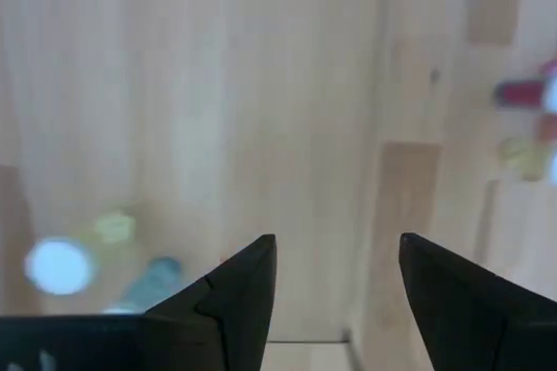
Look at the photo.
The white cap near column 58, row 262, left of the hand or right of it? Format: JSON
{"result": "left"}

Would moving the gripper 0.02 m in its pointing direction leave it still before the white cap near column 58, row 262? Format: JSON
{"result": true}

